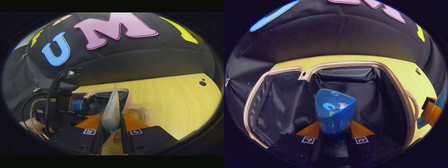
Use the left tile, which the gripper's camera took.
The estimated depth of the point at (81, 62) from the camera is 41 cm.
